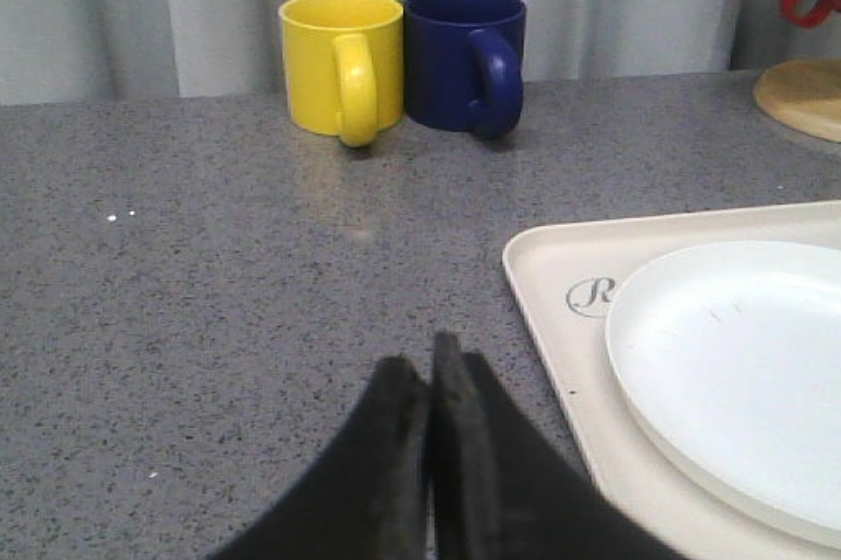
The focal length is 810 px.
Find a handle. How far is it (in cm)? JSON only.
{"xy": [494, 113], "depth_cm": 54.7}
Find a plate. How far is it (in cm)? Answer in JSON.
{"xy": [783, 367], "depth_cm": 37.2}
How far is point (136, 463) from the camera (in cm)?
32.6
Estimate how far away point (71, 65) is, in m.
0.63
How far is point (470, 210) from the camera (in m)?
0.50
